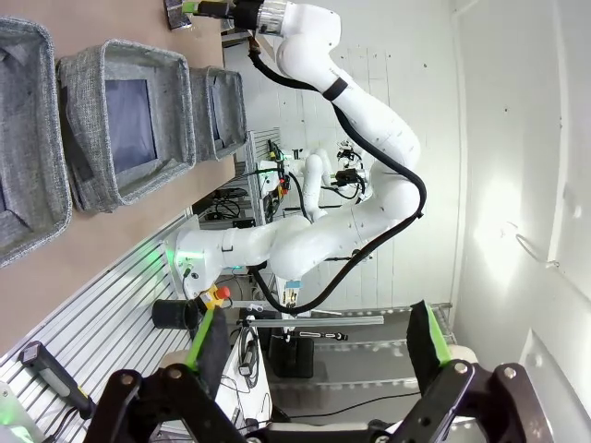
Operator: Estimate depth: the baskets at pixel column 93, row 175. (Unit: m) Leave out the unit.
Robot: 0.367
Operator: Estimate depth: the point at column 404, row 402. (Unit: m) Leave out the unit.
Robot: 2.863
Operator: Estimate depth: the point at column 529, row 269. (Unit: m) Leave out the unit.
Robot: 2.085
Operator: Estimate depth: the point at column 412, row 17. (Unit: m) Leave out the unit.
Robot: 2.960
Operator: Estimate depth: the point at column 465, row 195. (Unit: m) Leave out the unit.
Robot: 3.414
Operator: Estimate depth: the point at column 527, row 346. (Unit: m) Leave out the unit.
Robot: 2.038
